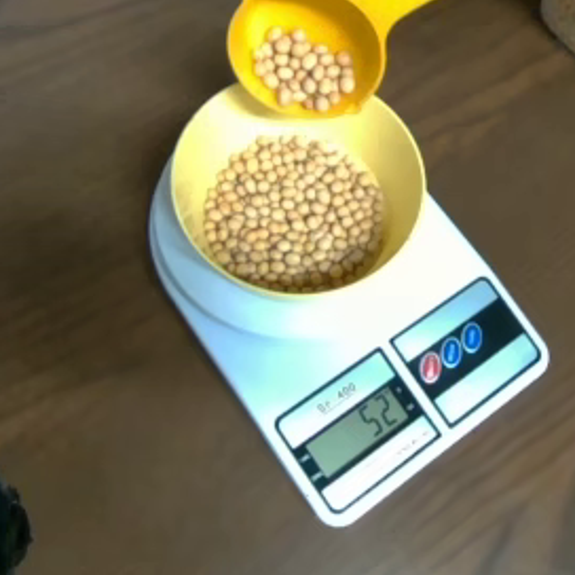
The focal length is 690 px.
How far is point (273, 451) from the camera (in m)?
0.354
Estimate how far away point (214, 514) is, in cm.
34.0
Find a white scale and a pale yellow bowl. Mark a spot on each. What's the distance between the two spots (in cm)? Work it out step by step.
White scale: pixel (366, 377), depth ≈ 35.3 cm
Pale yellow bowl: pixel (229, 121), depth ≈ 34.4 cm
Difference across the image ≈ 14.7 cm
Depth difference = 35.3 - 34.4 = 0.9 cm
Straight-line distance = √(difference across the image² + depth difference²) = √(14.7² + 0.9²) = 14.7 cm
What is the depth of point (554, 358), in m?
0.391
